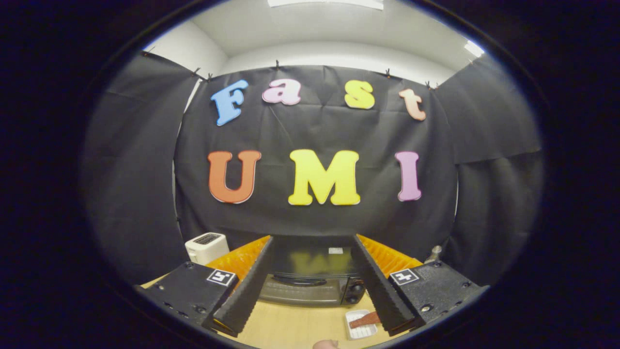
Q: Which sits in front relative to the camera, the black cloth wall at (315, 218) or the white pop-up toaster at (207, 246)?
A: white pop-up toaster
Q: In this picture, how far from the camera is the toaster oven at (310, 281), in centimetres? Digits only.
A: 30.2
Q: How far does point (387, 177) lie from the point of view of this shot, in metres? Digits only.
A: 0.712
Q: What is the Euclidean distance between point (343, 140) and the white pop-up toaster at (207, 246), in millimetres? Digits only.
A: 837
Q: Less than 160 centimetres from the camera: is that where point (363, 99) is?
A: Yes.
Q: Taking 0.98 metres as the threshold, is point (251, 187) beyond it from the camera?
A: No.
